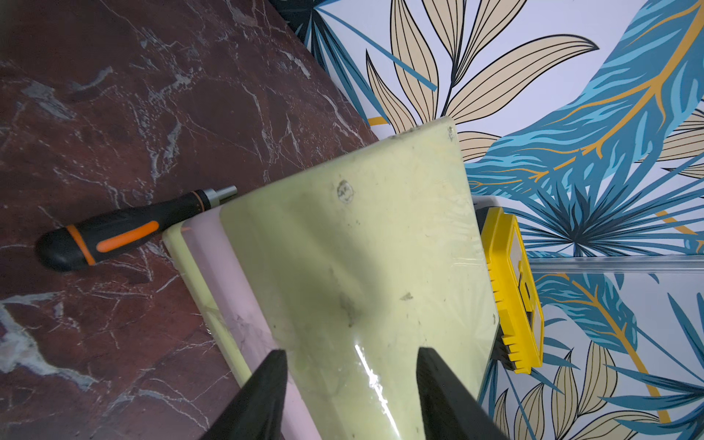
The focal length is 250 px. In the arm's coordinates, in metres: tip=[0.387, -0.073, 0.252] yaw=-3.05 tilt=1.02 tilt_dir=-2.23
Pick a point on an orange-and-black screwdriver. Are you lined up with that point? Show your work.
Orange-and-black screwdriver: pixel (72, 248)
Spot straight below the gripper: (320, 348)
Error right in the picture ≈ -0.081 m
Error up in the picture ≈ 0.048 m
Picture right, in the arm's axes = (cos(yaw), sin(yaw)) = (cos(-3.05), sin(-3.05)) = (-0.996, -0.091)
Picture up, in the arm's axes = (-sin(yaw), cos(yaw)) = (0.091, -0.996)
Move = error right × picture right + error up × picture up = -0.081 × (-0.996, -0.091) + 0.048 × (0.091, -0.996) = (0.085, -0.040) m
Goal = tip + move = (0.387, -0.073) + (0.085, -0.040) = (0.472, -0.113) m
Length of the move = √(0.085² + (-0.040)²) = 0.094 m
Lined up (within 0.02 m)? 0.094 ≥ 0.02, so no
